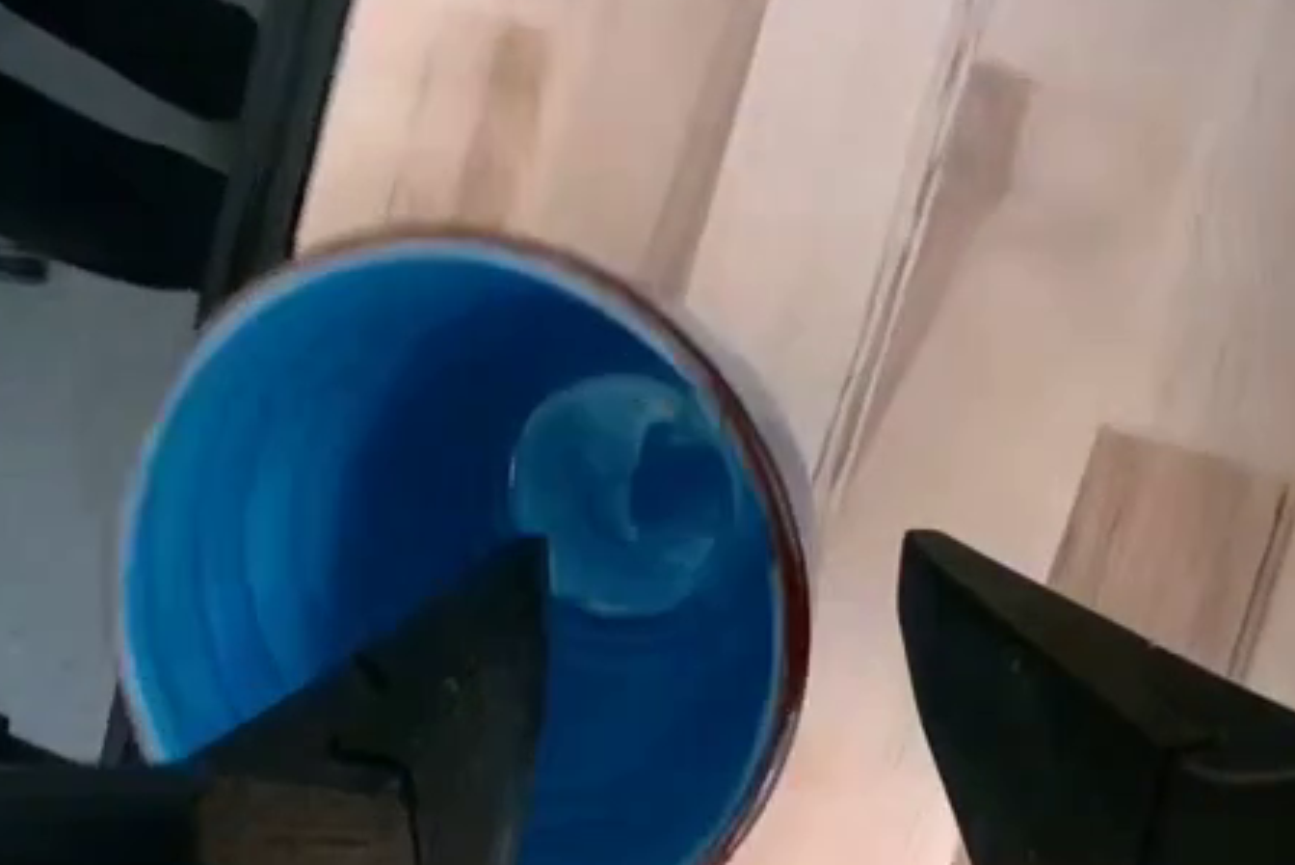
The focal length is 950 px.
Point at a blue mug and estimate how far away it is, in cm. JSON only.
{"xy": [443, 397], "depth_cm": 16.1}
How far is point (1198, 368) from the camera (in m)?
0.183
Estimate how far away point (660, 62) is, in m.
0.203
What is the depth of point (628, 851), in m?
0.118
